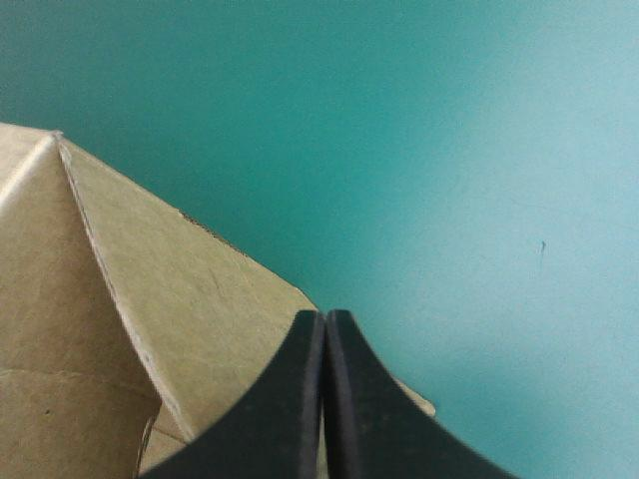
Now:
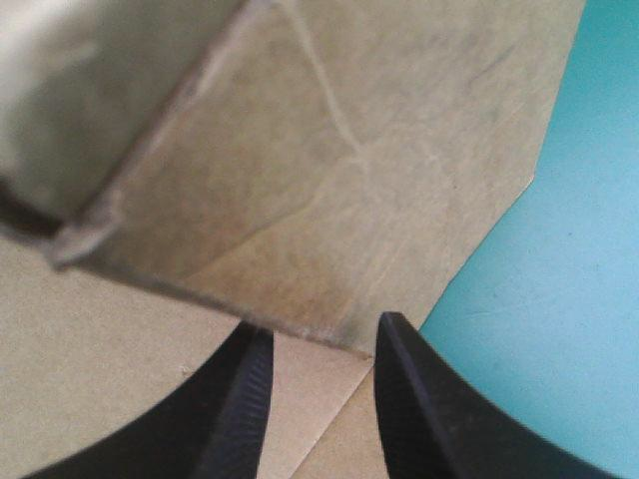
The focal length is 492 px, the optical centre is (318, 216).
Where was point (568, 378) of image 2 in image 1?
[406, 360]
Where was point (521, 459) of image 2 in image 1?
on the gripper
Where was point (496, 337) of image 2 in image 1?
hidden
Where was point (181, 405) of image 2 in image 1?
on the gripper
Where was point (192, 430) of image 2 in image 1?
on the gripper
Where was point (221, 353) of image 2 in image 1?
on the gripper
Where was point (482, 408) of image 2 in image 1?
on the gripper
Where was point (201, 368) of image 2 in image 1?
on the gripper
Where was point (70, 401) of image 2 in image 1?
out of view
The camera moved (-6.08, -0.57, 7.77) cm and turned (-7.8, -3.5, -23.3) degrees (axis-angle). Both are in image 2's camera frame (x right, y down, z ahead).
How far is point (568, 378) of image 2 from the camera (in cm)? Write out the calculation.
Same point in image 1: (406, 360)
Lens distortion: small
With the camera's turn undone = (406, 360) rotated by (7.8, 3.5, 23.3) degrees = (383, 320)
Parallax in x = 383 - 568 = -185 px
Pixels from centre = 383 - 318 = 65 px
Depth = (focal length * move right - pixels from centre * move ahead) / parallax = (492 * (-6.08) - 65 * 7.77) / (-185) = (-2991.36 - 505.05) / (-185) = -3496.41 / (-185) = 18.9 cm
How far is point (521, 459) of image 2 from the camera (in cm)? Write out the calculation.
Same point in image 1: it moves with the camera, so can't triangulate
Estimated depth: about 6.4 cm
